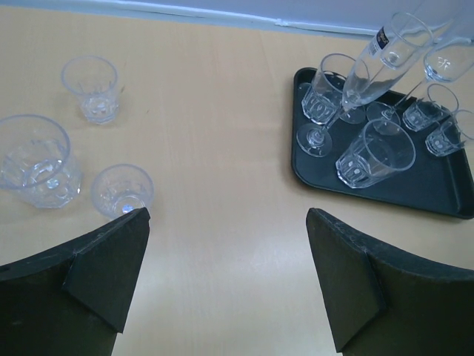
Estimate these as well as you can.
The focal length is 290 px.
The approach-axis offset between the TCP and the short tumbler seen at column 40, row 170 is 0.16 m.
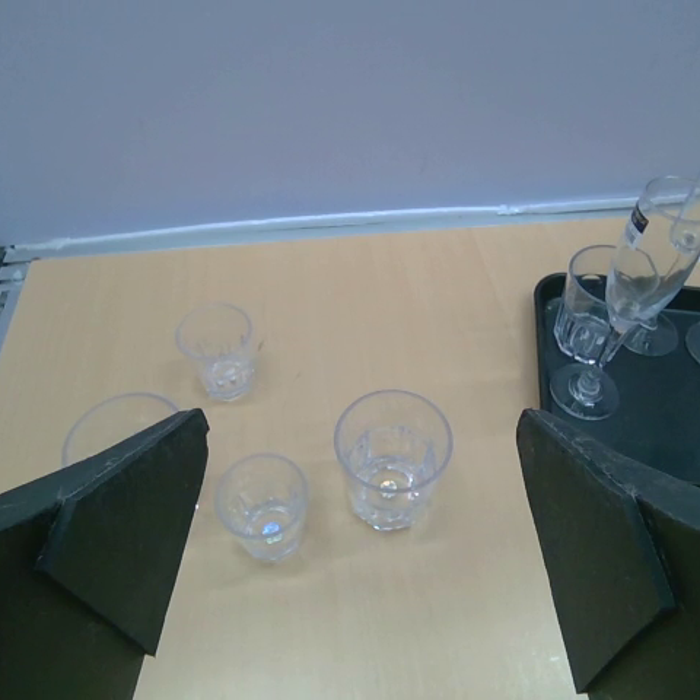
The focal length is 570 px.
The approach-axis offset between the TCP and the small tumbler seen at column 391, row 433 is 0.16 m.
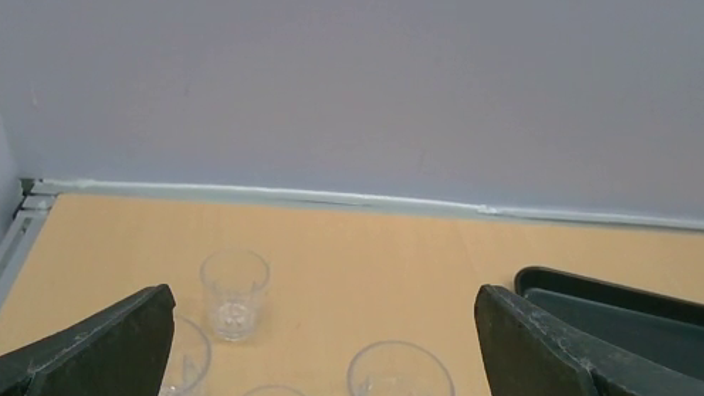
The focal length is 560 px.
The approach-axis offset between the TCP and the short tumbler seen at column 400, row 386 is 0.12 m.
